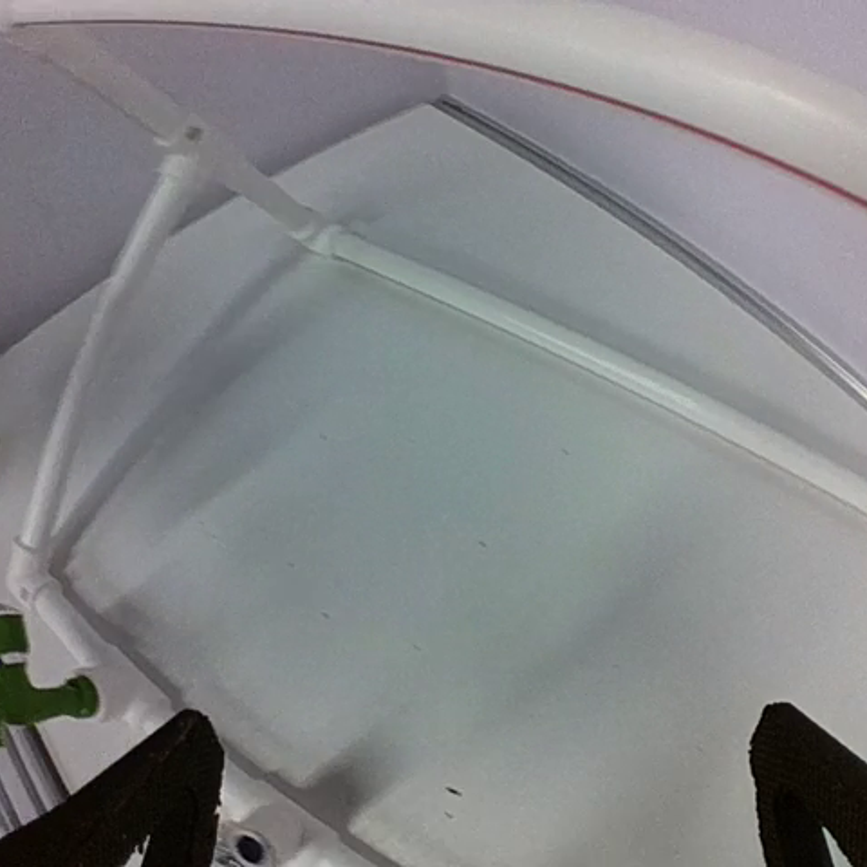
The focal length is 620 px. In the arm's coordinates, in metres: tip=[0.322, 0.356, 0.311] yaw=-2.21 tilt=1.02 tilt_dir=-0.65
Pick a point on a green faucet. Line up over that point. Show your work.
Green faucet: pixel (13, 678)
Spot straight below the gripper: (485, 773)
Error right in the image ≈ -0.265 m
Error up in the image ≈ 0.018 m
Image right, in the arm's axes = (cos(yaw), sin(yaw)) = (cos(-2.21), sin(-2.21)) = (-0.597, -0.803)
Image up, in the arm's axes = (-sin(yaw), cos(yaw)) = (0.803, -0.597)
Move = error right × image right + error up × image up = -0.265 × (-0.597, -0.803) + 0.018 × (0.803, -0.597) = (0.173, 0.202) m
New position = tip + move = (0.322, 0.356) + (0.173, 0.202) = (0.495, 0.558) m
Length of the move = √(0.173² + 0.202²) = 0.266 m
Lined up before moving (within 0.02 m)? 0.266 ≥ 0.02, so no
